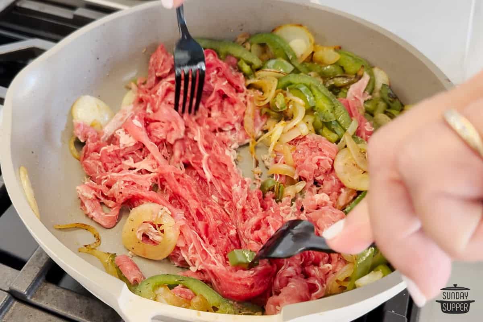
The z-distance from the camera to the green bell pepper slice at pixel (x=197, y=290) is 38.1cm.
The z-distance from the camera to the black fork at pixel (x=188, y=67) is 46.7cm.
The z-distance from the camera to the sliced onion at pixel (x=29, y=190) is 39.5cm.
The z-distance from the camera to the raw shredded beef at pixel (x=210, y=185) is 45.3cm.
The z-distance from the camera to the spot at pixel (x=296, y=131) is 46.7cm.
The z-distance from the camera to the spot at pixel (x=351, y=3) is 53.7cm.
